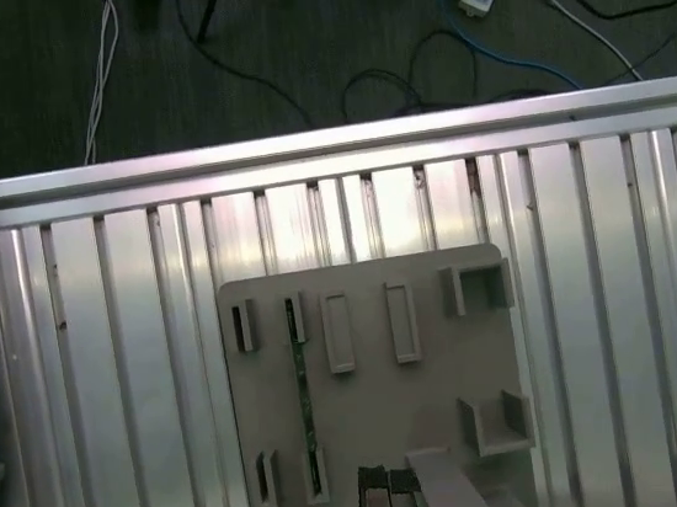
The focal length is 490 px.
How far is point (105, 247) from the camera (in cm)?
35.8
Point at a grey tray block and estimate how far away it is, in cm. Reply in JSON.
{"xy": [394, 362], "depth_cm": 35.0}
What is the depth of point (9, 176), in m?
1.189
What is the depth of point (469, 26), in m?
1.205
